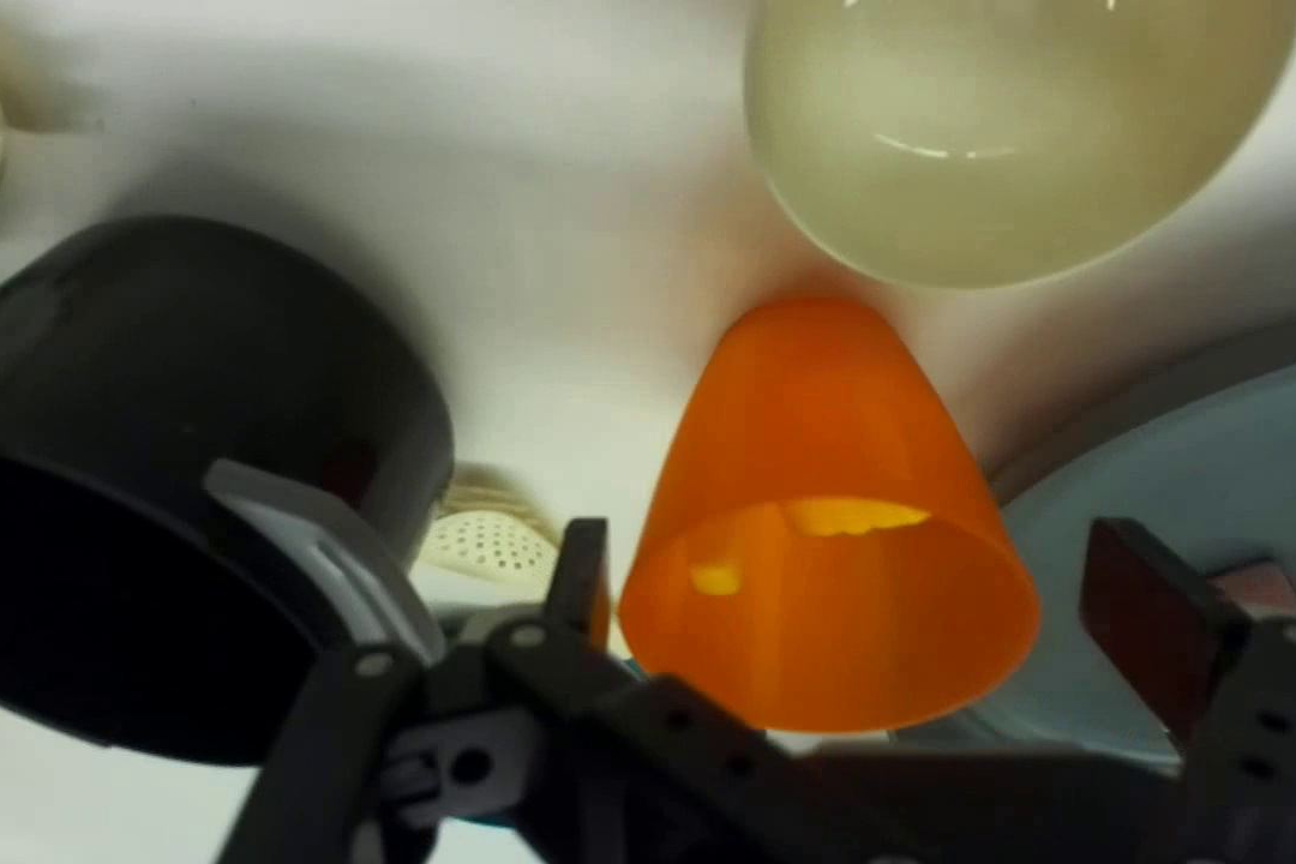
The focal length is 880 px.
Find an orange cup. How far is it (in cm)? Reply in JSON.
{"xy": [817, 455], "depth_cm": 16.1}
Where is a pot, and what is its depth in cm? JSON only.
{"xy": [199, 347], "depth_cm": 16.9}
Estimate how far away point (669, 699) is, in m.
0.095
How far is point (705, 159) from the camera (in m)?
0.190
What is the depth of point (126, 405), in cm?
15.2
